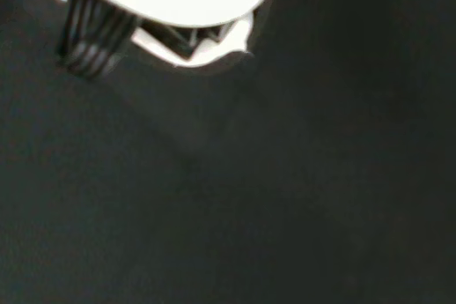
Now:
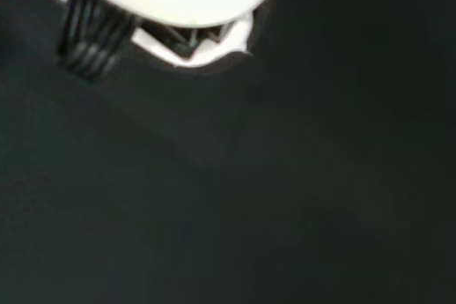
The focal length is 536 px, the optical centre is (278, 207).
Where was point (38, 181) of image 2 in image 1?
[20, 150]
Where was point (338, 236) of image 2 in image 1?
[305, 231]
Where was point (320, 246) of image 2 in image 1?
[288, 239]
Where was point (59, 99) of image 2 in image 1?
[50, 68]
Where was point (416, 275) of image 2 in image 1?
[372, 274]
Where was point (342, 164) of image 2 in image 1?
[318, 162]
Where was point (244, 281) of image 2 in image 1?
[211, 267]
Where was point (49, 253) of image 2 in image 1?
[24, 223]
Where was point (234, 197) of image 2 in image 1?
[212, 185]
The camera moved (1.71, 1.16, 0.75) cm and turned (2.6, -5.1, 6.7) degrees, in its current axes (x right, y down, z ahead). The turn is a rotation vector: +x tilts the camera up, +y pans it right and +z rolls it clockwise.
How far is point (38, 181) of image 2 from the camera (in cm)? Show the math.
Match in image 1: (20, 150)
Lens distortion: small
Corrected for the turn = (20, 150) rotated by (-2.6, 5.1, -6.7) degrees = (74, 203)
Parallax in x = 74 - 38 = 36 px
Pixels from centre = 74 - 278 = -204 px
Depth = (focal length * move right - pixels from centre * move ahead) / parallax = (536 * 1.71 - (-204) * 0.75) / 36 = (916.56 - (-153)) / 36 = 1069.56 / 36 = 29.7 cm
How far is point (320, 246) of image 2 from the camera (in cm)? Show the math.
Match in image 1: (288, 239)
Lens distortion: small
Corrected for the turn = (288, 239) rotated by (-2.6, 5.1, -6.7) degrees = (341, 260)
Parallax in x = 341 - 320 = 21 px
Pixels from centre = 341 - 278 = 63 px
Depth = (focal length * move right - pixels from centre * move ahead) / parallax = (536 * 1.71 - 63 * 0.75) / 21 = (916.56 - 47.25) / 21 = 869.31 / 21 = 41.4 cm
